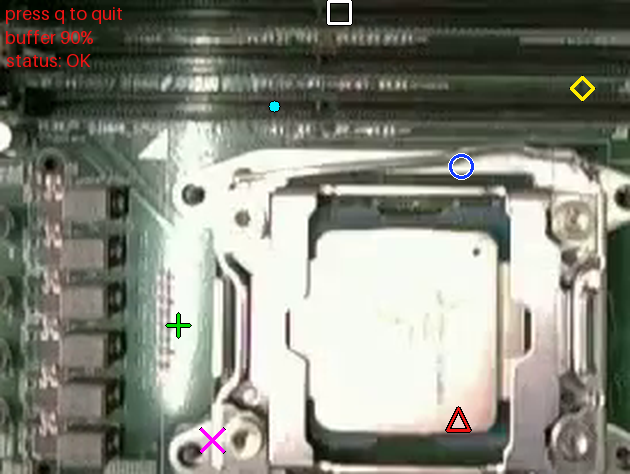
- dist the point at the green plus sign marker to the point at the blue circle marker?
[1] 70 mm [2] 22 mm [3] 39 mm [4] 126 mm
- 1
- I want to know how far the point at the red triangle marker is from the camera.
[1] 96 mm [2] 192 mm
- 2
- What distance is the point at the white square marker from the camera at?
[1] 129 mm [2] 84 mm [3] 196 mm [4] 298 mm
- 3
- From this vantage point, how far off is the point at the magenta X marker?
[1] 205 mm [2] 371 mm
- 1
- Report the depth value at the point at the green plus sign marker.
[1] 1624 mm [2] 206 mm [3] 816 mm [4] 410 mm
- 2
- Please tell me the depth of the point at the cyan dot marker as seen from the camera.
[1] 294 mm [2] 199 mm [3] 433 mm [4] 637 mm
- 2
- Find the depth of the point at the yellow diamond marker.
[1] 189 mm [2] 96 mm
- 1
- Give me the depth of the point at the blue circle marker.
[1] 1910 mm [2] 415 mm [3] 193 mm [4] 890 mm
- 3
